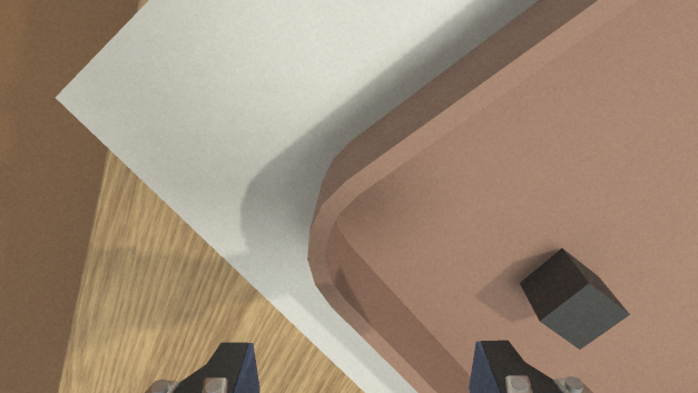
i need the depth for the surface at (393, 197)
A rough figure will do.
About 9 inches from the camera.
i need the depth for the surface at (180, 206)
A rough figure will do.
About 9 inches from the camera.
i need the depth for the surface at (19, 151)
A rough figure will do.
About 40 inches from the camera.
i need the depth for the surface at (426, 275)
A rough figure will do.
About 9 inches from the camera.
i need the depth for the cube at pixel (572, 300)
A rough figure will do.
About 8 inches from the camera.
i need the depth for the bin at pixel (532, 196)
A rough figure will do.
About 8 inches from the camera.
